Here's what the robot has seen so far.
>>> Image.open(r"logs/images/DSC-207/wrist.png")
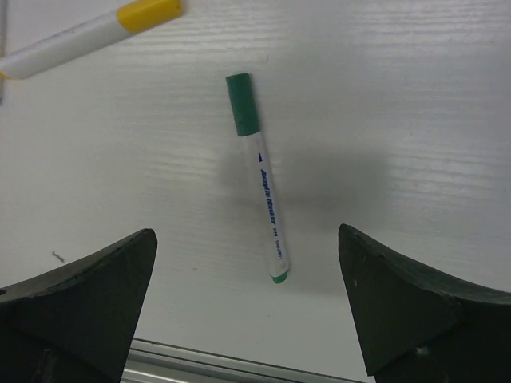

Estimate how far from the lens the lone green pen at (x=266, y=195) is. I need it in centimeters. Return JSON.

{"estimate_cm": 18.8}

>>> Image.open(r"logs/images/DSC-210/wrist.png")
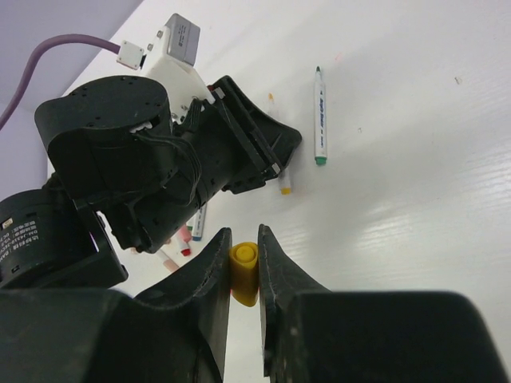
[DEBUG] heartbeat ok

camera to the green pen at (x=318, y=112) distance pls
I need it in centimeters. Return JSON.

{"estimate_cm": 34.3}

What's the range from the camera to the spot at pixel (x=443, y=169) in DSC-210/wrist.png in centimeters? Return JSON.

{"estimate_cm": 26.8}

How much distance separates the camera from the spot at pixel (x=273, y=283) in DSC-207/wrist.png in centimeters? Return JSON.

{"estimate_cm": 21.2}

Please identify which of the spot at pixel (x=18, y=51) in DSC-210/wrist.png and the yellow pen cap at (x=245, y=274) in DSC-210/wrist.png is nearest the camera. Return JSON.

{"estimate": "yellow pen cap at (x=245, y=274) in DSC-210/wrist.png"}

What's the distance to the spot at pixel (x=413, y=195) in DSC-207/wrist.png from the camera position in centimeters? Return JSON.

{"estimate_cm": 17.0}

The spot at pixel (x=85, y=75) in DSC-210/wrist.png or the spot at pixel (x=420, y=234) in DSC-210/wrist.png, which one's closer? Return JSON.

{"estimate": "spot at pixel (x=420, y=234) in DSC-210/wrist.png"}

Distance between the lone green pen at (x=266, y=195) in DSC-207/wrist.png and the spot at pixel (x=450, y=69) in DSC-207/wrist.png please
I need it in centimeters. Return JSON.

{"estimate_cm": 11.2}

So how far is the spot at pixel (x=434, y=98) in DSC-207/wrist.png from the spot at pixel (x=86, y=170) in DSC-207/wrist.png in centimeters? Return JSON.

{"estimate_cm": 21.4}

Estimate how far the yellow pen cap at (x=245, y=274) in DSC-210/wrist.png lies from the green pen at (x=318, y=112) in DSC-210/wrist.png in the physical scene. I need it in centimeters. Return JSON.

{"estimate_cm": 26.2}

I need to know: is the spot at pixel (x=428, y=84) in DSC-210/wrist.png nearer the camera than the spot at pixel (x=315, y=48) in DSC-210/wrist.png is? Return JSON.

{"estimate": true}

